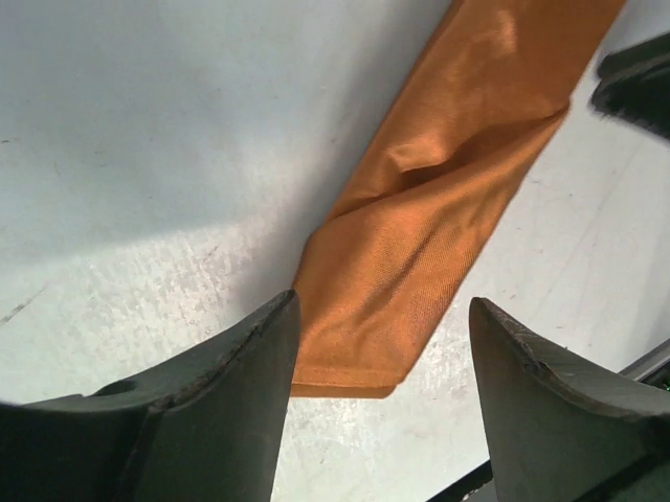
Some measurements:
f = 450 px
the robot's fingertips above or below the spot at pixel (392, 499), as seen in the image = above
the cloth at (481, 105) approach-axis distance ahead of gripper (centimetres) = 8.4
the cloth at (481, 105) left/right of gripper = right
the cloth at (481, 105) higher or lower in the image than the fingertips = higher
